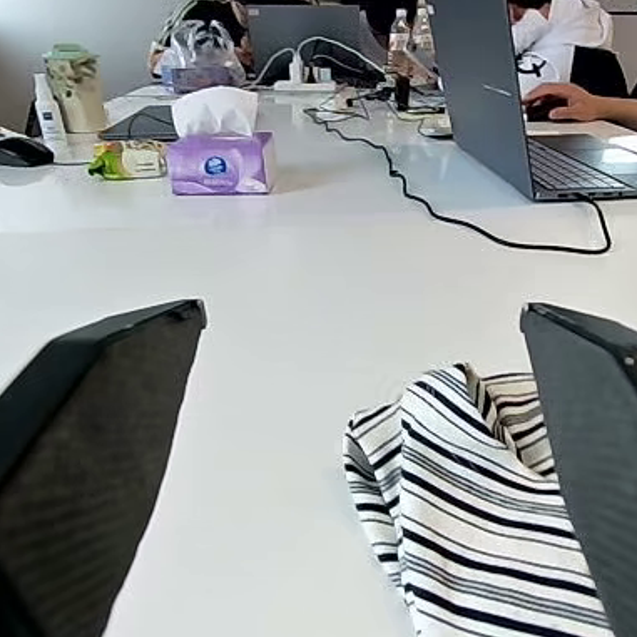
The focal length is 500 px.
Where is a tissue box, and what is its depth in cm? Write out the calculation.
Pixel: (209, 164)
Opposite edges: (220, 136), (223, 194)
Apparent size = sqrt((223 - 220)^2 + (194 - 136)^2) = 58 px
Physical size: about 6.9 cm
Distance = focal length * physical size / apparent size = 500 * 6.9 / 58 = 59.5 cm
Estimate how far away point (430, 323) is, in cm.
37.4
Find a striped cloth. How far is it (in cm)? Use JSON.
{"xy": [450, 473], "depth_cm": 21.1}
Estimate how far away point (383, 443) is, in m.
0.226
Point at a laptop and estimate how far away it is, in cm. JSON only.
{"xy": [550, 166], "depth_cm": 70.7}
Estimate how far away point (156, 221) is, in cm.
56.1
